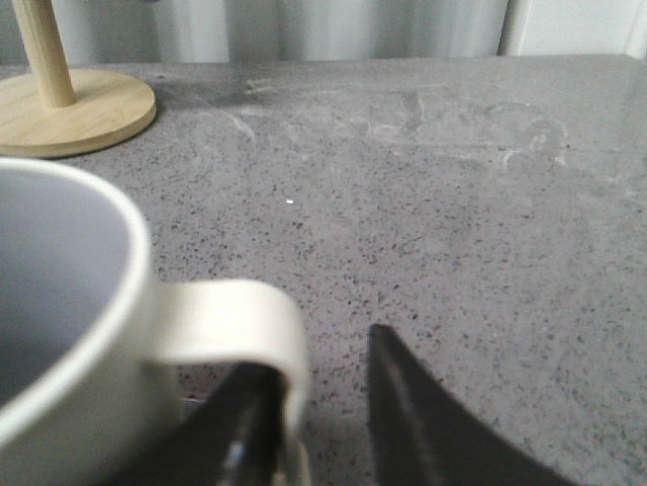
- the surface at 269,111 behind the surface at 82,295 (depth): 26.3 cm
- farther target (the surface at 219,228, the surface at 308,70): The surface at 308,70
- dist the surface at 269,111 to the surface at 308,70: 10.1 cm
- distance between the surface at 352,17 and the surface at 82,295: 44.3 cm
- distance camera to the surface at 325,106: 38.6 cm
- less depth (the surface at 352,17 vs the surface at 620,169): The surface at 620,169
